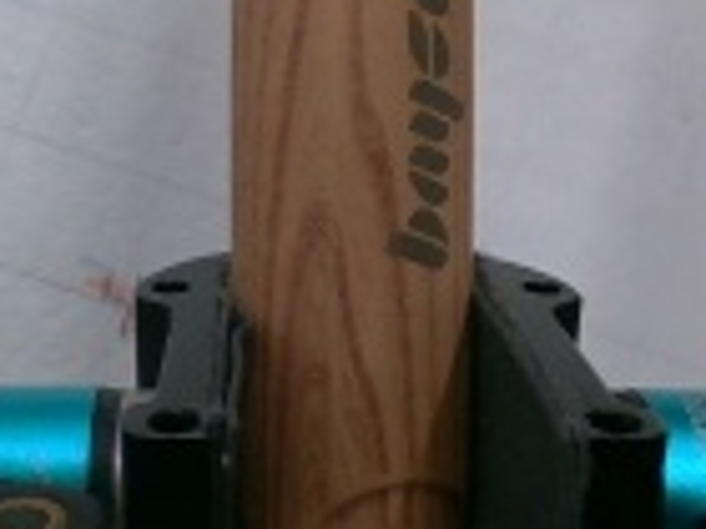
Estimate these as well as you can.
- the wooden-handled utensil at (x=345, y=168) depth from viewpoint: 89 millimetres
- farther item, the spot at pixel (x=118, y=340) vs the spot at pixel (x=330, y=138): the spot at pixel (x=118, y=340)
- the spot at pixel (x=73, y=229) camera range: 156 millimetres
